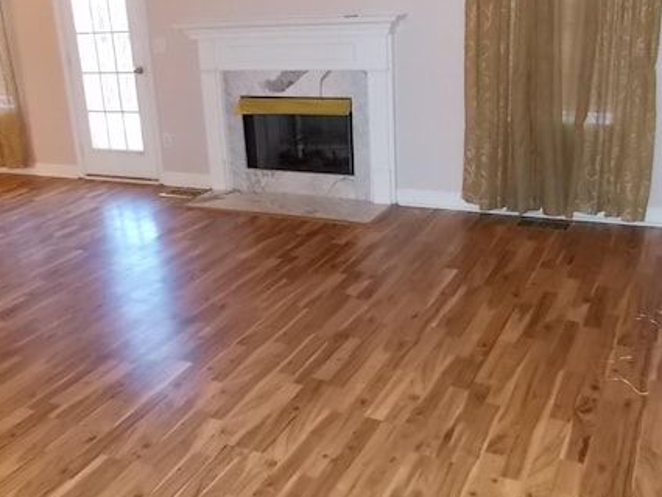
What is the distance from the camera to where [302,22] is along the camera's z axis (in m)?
4.97

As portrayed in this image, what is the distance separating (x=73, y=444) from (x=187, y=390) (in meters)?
0.49

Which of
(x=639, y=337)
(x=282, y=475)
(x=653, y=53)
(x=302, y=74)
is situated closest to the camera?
(x=282, y=475)

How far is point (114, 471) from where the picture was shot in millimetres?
2421

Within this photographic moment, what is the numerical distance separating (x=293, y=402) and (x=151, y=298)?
1.31m

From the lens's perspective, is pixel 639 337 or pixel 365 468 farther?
pixel 639 337

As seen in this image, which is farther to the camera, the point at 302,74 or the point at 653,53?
the point at 302,74

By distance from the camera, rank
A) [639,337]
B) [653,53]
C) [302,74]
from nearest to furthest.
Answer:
[639,337] → [653,53] → [302,74]

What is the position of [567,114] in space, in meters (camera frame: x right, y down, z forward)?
(1.39, -0.79, 4.41)

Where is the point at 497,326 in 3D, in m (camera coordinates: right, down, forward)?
(0.74, 0.34, 3.33)

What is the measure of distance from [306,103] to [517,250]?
1.86 meters

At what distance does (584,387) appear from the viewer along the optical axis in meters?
2.82

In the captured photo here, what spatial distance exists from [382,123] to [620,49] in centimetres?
154

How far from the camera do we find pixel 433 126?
193 inches

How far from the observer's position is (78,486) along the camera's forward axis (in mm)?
2351

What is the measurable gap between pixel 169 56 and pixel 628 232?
11.7 ft

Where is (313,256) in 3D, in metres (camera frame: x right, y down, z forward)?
(-0.10, 0.04, 4.29)

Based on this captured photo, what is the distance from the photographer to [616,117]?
14.0 ft

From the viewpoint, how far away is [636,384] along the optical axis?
2.83 metres

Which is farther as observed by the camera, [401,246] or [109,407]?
[401,246]

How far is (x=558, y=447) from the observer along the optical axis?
2.47 meters

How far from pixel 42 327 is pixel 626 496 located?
103 inches

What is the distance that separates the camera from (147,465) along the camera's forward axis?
8.04ft
